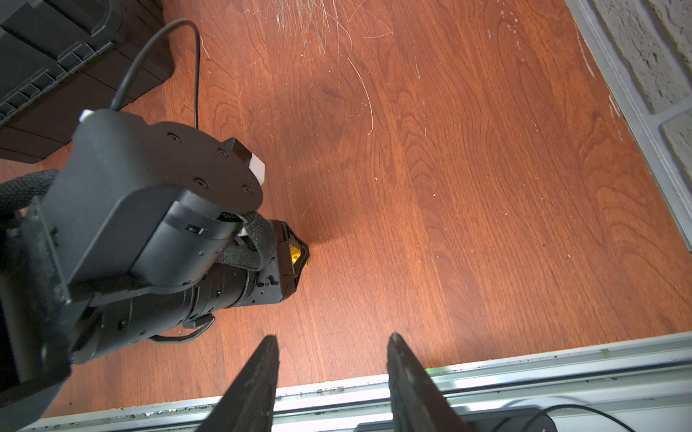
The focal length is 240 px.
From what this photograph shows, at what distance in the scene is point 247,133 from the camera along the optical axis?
1.190 ft

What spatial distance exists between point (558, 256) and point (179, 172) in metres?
0.34

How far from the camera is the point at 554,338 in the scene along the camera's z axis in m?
0.24

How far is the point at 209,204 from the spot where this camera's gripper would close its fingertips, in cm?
7.8

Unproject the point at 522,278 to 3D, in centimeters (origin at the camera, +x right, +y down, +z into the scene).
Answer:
(20.1, 6.6, 25.9)

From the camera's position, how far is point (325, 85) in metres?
0.34

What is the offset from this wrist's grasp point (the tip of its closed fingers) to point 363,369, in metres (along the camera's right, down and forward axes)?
(0.033, 0.120, 0.187)

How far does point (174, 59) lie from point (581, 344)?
0.68m

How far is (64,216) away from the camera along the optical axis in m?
0.10

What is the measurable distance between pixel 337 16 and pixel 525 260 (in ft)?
1.26

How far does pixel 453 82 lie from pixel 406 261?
21.5 centimetres

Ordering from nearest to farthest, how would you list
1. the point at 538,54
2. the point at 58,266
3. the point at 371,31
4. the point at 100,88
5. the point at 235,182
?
1. the point at 58,266
2. the point at 235,182
3. the point at 538,54
4. the point at 371,31
5. the point at 100,88

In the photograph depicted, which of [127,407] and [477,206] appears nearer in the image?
[477,206]

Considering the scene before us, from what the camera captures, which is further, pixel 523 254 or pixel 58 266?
pixel 523 254

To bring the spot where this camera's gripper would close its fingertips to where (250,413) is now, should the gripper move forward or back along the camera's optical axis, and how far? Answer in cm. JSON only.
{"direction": "back", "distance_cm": 2.8}

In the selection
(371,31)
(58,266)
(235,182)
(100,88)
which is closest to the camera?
(58,266)

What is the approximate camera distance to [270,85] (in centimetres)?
36.6

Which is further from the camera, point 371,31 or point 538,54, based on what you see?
point 371,31

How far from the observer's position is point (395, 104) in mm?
314

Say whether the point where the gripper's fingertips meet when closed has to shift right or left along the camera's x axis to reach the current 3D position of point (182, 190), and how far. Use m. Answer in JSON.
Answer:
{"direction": "left", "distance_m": 0.064}

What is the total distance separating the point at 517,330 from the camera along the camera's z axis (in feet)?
0.83

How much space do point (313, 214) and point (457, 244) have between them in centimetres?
17.6

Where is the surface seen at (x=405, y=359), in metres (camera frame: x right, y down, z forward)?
(0.023, 0.044, 0.078)

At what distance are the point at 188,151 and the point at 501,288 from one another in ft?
1.01

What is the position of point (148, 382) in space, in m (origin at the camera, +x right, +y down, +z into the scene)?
(-0.272, 0.235, 0.356)

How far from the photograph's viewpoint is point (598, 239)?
243 millimetres

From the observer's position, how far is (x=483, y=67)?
0.966 ft
